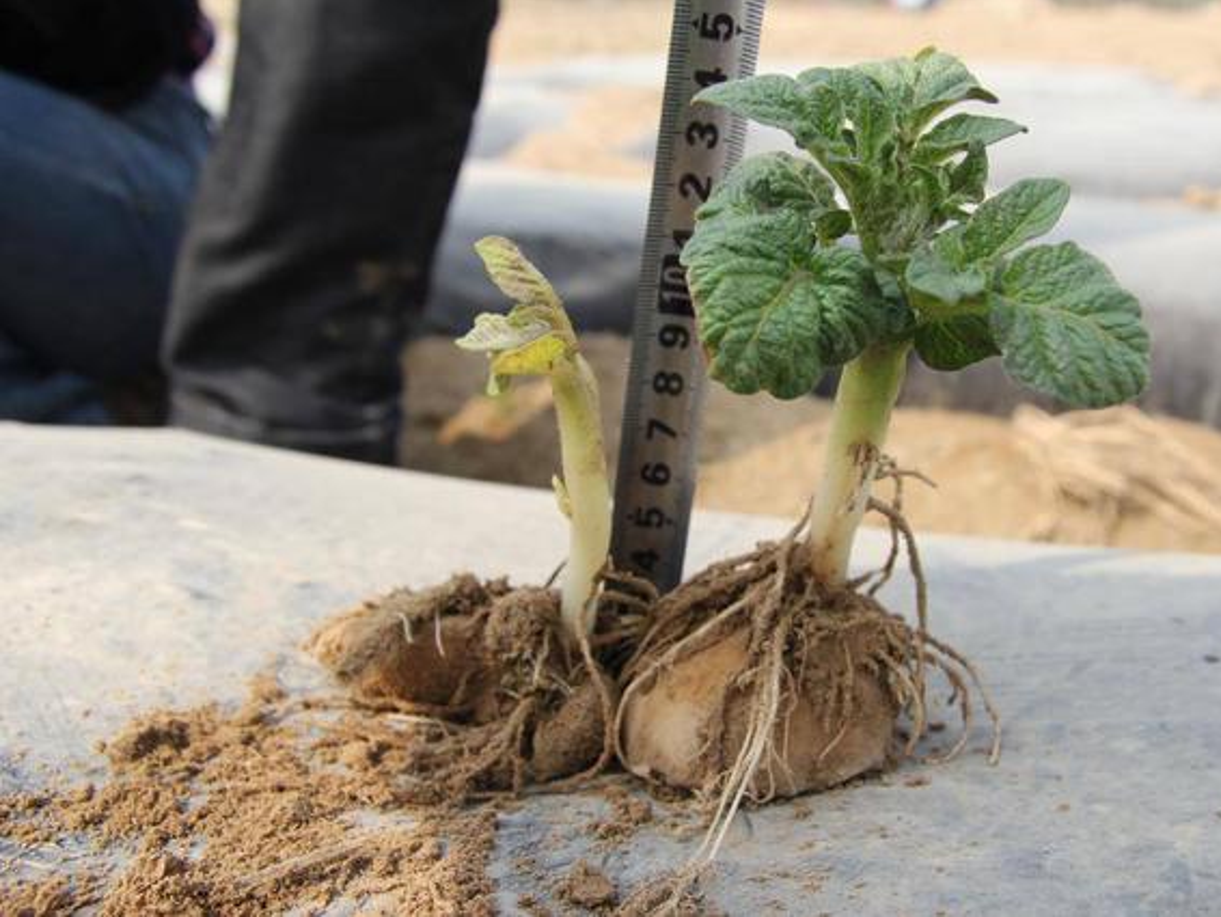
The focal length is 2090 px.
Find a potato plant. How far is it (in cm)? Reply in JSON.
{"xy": [853, 309], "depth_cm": 39.5}
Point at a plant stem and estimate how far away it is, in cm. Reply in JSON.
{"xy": [581, 488], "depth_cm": 44.2}
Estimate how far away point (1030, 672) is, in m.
0.489
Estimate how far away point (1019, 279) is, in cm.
40.6
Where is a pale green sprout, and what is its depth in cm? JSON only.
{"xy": [572, 400], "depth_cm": 43.3}
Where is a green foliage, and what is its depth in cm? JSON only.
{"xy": [898, 244], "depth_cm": 41.6}
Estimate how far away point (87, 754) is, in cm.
43.7
